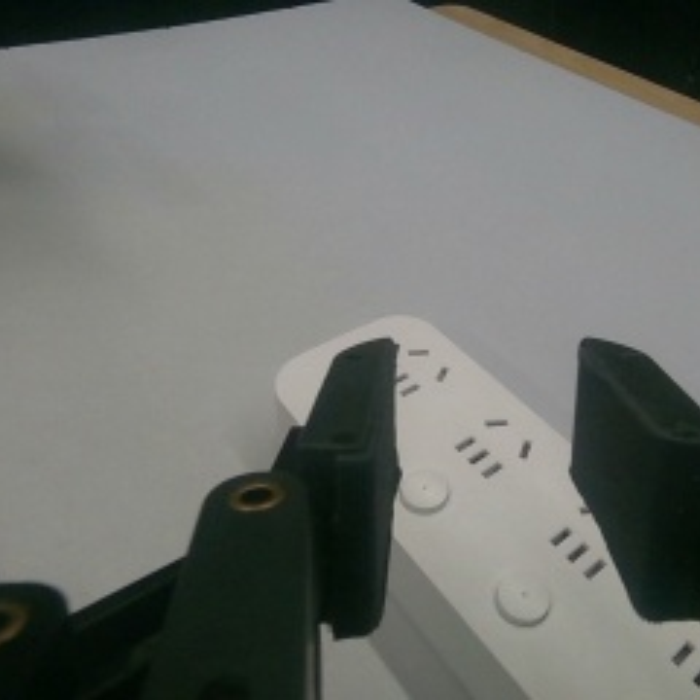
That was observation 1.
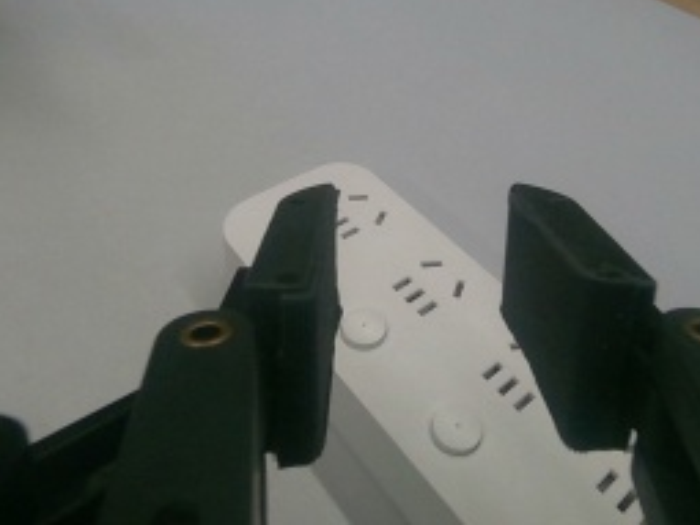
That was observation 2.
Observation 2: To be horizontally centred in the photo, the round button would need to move left.
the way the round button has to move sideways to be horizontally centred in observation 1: left.
